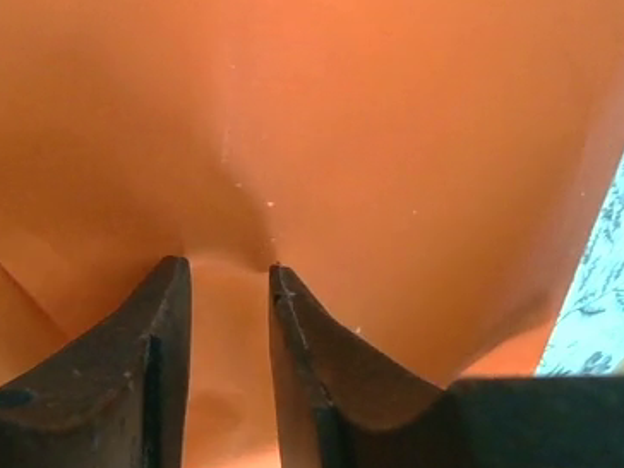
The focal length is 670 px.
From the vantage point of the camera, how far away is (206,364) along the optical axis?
157 mm

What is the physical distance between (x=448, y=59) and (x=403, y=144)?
0.076 feet

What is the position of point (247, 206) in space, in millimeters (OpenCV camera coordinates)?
(-14, -6, 145)

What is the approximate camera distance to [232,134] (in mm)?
135

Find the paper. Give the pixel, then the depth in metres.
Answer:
[228,18], 0.125 metres

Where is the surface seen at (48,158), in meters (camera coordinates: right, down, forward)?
(-0.047, -0.013, 0.115)

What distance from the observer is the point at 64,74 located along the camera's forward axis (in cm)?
11.0

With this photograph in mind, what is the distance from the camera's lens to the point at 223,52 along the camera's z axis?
5.00 inches

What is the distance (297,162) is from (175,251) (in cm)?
3.3

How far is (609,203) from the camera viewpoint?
291 millimetres

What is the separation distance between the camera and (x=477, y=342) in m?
0.23

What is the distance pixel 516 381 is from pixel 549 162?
183 mm

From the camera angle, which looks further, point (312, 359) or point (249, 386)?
point (249, 386)

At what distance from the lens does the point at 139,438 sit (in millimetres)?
85

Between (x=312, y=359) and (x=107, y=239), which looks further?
(x=107, y=239)

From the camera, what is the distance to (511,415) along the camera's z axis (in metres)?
0.04

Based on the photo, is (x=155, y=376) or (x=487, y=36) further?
(x=487, y=36)
